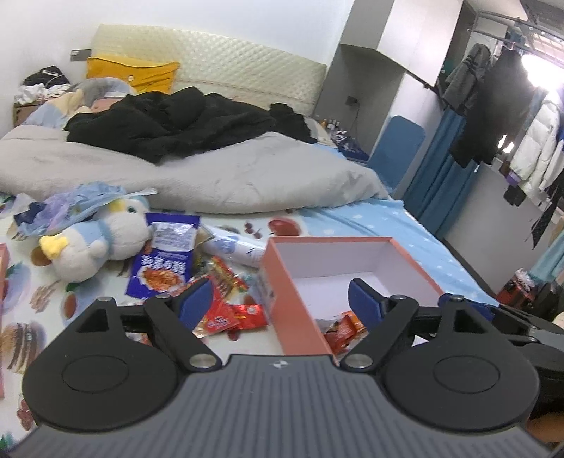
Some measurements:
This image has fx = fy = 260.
Is the spot at pixel (64,151) at less than 0.4 metres from the camera? (Y/N)
Answer: N
depth of the spot at pixel (193,114) relative to the spot at pixel (130,105), how much more
(Unit: meters)
Answer: About 0.157 metres
Depth to the spot at pixel (227,81), please. (Unit: meters)
Answer: About 1.682 metres
Is the spot at pixel (172,266) more distant from the camera than 0.76 metres? (Y/N)
Answer: N
Give me the depth of the spot at pixel (311,36). (Unit: meters)
Answer: About 1.722 metres
Give me the range from the camera to the spot at pixel (446,65). (Unit: meters)
Answer: About 1.726 metres
